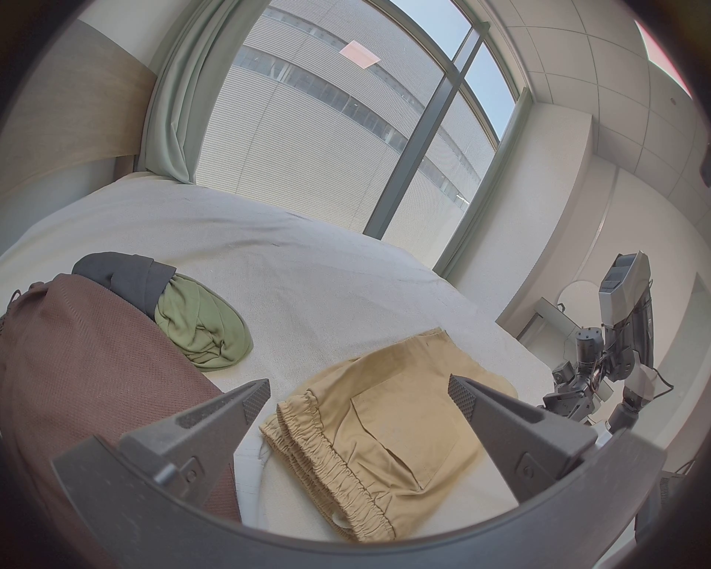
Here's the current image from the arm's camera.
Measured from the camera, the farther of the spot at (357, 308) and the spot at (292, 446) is the spot at (357, 308).
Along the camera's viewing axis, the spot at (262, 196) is 101 cm out.
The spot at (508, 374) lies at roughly 47 cm from the camera.
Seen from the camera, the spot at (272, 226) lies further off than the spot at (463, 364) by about 24 cm.
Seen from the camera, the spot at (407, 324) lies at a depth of 47 cm.
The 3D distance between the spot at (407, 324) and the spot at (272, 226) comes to 56 cm.
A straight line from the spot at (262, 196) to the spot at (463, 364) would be 124 cm long.
